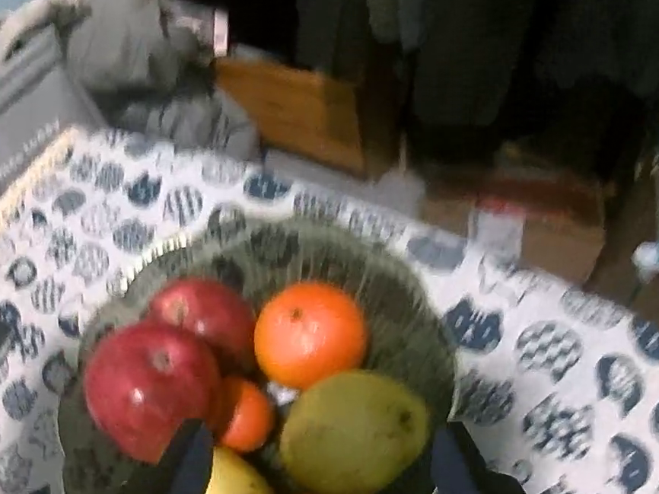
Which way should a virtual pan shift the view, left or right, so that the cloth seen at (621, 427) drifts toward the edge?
left
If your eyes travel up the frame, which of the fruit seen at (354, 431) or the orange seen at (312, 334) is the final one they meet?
the orange
